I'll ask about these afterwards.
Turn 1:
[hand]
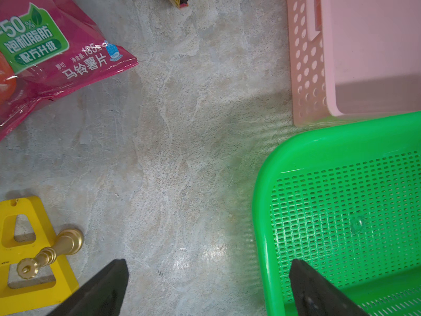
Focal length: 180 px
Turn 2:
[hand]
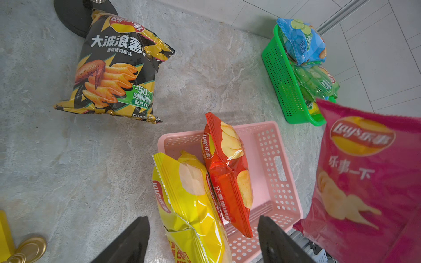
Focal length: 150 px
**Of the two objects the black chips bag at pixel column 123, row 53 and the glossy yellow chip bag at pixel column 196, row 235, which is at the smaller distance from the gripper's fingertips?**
glossy yellow chip bag

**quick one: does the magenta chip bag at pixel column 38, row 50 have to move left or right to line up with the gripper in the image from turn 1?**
right

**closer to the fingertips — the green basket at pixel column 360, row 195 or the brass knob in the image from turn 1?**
brass knob

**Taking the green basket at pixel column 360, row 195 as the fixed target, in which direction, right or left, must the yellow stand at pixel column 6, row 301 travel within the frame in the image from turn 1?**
right

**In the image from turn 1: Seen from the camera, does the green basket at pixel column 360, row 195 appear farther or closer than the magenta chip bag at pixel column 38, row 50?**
farther

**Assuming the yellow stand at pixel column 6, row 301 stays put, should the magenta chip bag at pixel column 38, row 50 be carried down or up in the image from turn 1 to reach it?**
down

